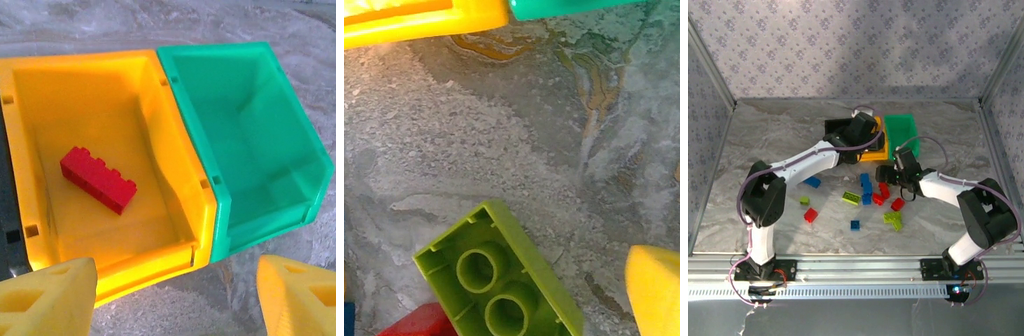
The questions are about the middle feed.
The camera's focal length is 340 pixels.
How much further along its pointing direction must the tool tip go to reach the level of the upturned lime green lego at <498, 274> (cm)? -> 0.7
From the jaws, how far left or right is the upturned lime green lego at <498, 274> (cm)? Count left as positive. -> -0.4
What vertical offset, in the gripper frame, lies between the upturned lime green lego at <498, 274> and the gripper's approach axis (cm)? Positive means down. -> +1.2
